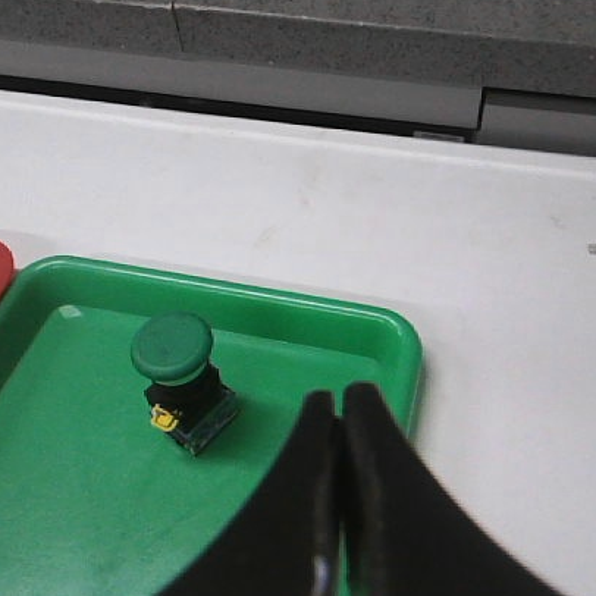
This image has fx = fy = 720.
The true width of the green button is 1.4 in.
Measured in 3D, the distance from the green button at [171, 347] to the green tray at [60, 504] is 4.3 in.
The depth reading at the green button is 13.4 in.
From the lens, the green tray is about 14.5 in away.
